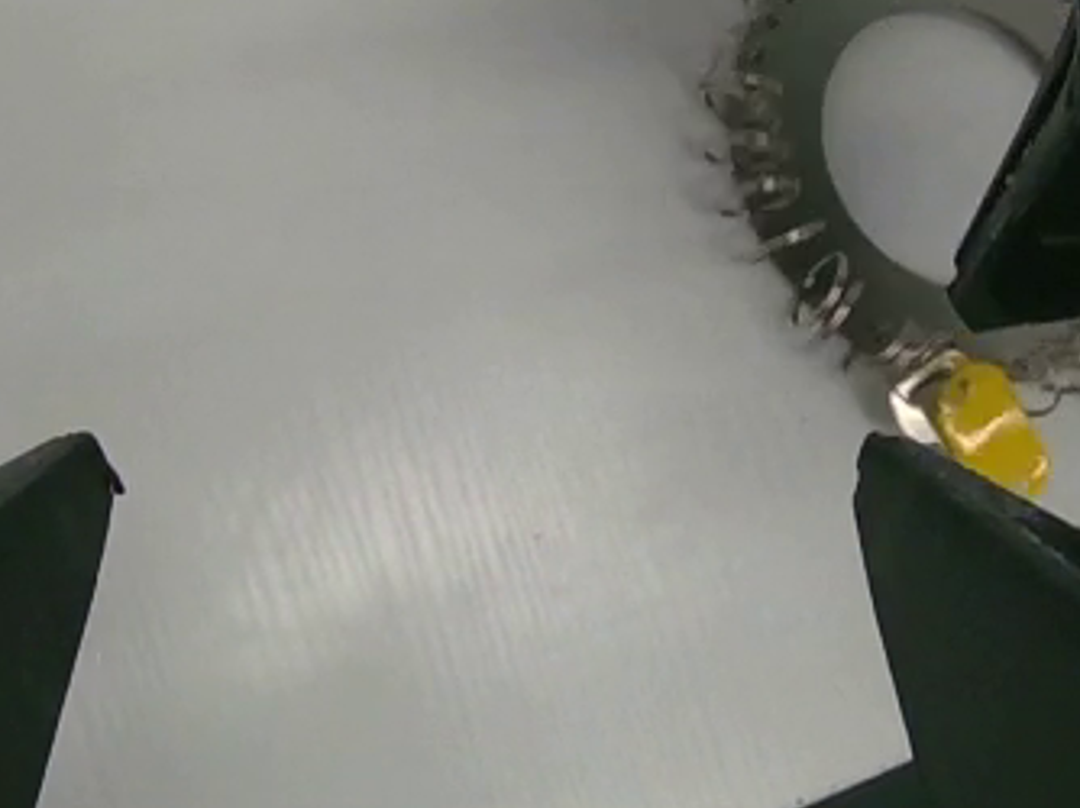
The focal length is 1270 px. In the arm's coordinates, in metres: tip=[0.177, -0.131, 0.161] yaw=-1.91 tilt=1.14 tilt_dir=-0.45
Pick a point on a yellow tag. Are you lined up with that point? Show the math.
Yellow tag: at (978, 415)
Where the gripper would land if lowered straight down: (337, 539)
Error right in the image ~ 0.167 m
Error up in the image ~ 0.034 m
Image right, in the arm's axes = (cos(yaw), sin(yaw)) = (cos(-1.91), sin(-1.91)) = (-0.333, -0.943)
Image up, in the arm's axes = (-sin(yaw), cos(yaw)) = (0.943, -0.333)
Move = error right * image right + error up * image up = 0.167 * (-0.333, -0.943) + 0.034 * (0.943, -0.333) = (-0.024, -0.169) m
Goal = tip + move = (0.177, -0.131) + (-0.024, -0.169) = (0.153, -0.300) m
Length of the move = sqrt((-0.024)**2 + (-0.169)**2) = 0.171 m
Lined up (within 0.02 m)? 0.171 >= 0.02, so no
